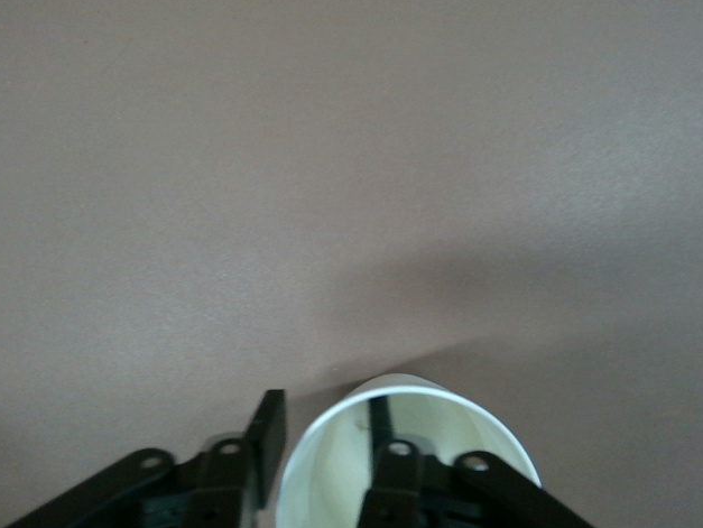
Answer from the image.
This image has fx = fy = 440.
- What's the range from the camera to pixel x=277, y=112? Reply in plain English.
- The depth is 216 mm.
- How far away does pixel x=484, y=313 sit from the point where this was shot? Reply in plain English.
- About 204 mm.
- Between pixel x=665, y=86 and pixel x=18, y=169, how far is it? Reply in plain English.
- About 324 mm, straight-line.
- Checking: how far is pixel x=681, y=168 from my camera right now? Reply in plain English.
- Around 204 mm.
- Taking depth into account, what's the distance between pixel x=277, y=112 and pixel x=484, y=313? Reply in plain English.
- Around 141 mm.
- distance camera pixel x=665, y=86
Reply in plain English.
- It's roughly 207 mm from the lens.
